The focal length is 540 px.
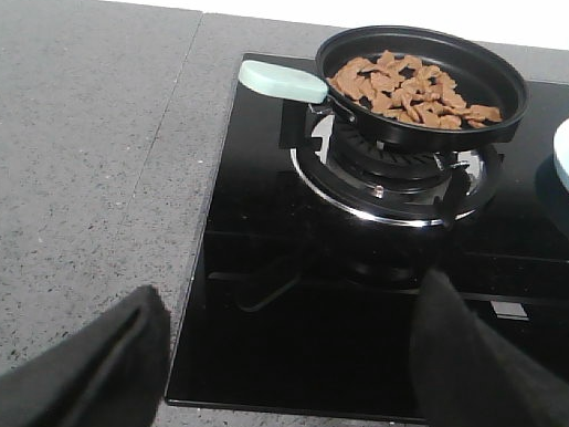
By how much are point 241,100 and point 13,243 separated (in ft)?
0.80

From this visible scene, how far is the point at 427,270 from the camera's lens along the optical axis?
0.38m

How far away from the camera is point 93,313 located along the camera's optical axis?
34.1 centimetres

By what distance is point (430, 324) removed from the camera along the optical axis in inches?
4.43

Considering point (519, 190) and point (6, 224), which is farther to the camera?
point (519, 190)

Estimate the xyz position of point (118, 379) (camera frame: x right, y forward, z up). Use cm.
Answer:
(-2.7, 9.1, -2.7)

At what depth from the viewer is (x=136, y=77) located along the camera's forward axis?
0.55 meters

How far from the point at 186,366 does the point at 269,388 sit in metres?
0.05

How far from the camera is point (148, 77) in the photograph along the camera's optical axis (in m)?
0.55

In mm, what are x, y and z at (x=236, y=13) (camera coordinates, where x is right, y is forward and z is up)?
(-59, 676, 248)

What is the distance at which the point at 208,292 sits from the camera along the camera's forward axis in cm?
35.5

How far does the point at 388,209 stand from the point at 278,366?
14.9cm

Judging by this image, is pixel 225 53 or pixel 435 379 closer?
pixel 435 379

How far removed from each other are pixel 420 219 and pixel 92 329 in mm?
342

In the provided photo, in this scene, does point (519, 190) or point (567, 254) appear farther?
point (519, 190)

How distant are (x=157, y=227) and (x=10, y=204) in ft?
0.35

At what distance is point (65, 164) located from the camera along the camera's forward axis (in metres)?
0.44

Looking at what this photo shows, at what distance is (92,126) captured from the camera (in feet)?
1.58

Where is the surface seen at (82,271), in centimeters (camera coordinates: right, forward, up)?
(-13.3, 36.4, -3.8)

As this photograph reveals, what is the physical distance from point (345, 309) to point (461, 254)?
0.346 feet

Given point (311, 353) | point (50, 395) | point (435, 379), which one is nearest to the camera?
point (50, 395)

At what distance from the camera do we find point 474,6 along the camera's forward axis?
2.141 ft

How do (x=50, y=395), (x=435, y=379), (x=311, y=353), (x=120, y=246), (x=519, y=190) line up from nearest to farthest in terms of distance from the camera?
(x=50, y=395), (x=435, y=379), (x=311, y=353), (x=120, y=246), (x=519, y=190)
